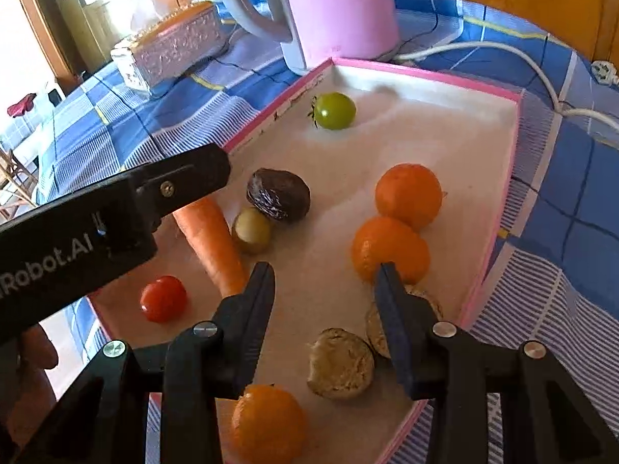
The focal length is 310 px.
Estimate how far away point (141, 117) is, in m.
0.37
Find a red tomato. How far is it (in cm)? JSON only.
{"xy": [162, 299], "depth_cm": 14.9}
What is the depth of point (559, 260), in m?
0.15
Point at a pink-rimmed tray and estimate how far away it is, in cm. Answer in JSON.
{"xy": [432, 136], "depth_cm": 22.8}
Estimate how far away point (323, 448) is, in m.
0.10
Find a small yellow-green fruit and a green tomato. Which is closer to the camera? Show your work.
Small yellow-green fruit: pixel (252, 230), depth ≈ 17.3 cm
Green tomato: pixel (334, 109), depth ≈ 23.7 cm
Compare the depths: 17.3 < 23.7
Answer: small yellow-green fruit
